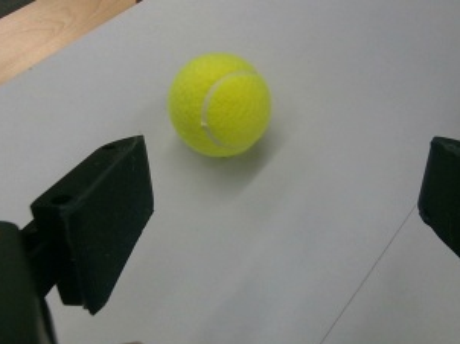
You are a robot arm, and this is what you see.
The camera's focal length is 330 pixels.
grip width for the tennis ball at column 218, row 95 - 6.2 centimeters
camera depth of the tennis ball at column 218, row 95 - 18.8 centimeters
